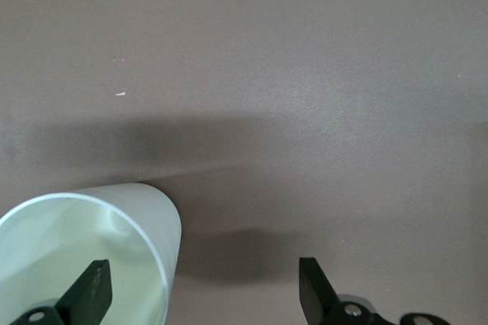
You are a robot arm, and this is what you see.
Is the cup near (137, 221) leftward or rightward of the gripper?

left

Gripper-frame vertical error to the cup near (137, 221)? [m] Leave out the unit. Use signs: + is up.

0.036

